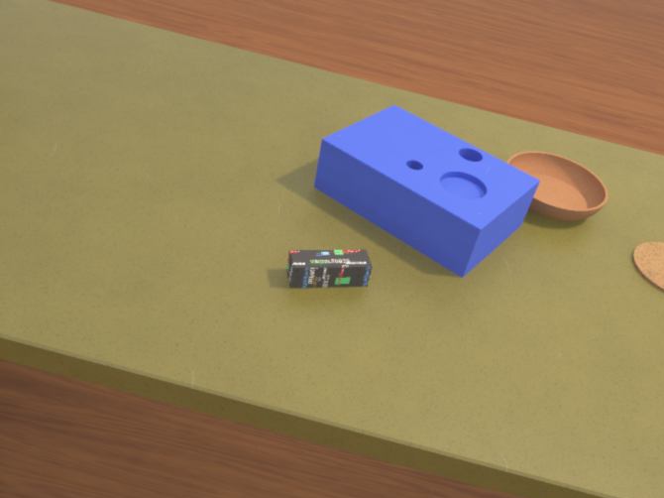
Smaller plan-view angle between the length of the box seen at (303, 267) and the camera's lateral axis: 11°
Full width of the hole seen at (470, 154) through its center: 27 millimetres
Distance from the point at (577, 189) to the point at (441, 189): 243 millimetres
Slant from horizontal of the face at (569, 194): 0°
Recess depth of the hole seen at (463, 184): 7 millimetres
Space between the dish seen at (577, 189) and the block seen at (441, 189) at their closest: 17 millimetres
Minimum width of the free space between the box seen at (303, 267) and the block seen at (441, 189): 68 millimetres
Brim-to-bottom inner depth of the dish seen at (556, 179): 23 millimetres
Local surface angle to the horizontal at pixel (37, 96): 0°
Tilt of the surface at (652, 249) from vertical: 90°
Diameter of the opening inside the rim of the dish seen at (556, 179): 115 millimetres
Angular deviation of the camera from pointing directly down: 51°
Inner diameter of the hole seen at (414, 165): 18 millimetres
